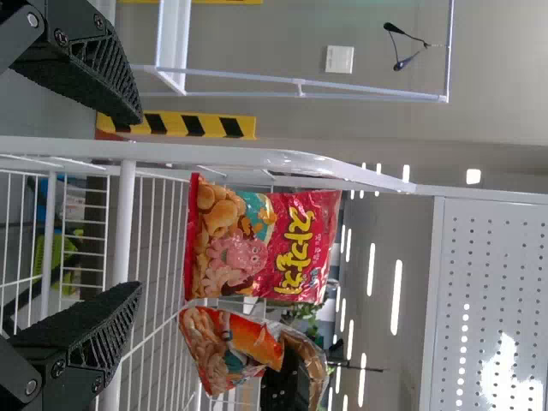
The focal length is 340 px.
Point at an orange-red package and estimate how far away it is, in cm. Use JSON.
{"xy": [255, 244], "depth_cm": 43.9}
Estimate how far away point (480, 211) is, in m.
0.49
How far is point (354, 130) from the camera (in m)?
1.50
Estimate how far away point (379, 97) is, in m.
1.34
